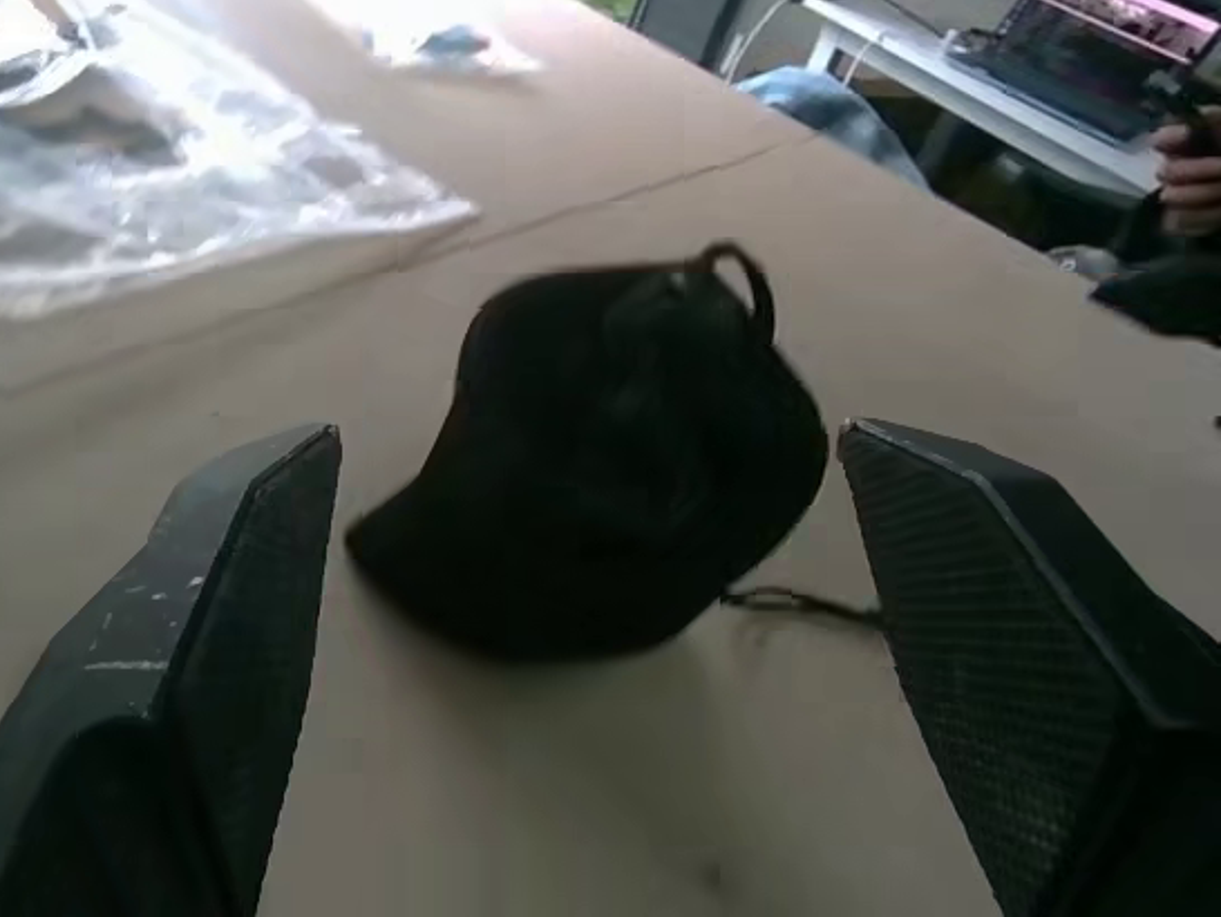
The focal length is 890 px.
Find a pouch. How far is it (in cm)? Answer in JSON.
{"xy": [604, 457], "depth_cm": 18.9}
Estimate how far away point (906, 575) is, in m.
0.09
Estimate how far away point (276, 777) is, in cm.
7.3
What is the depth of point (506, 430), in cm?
19.3
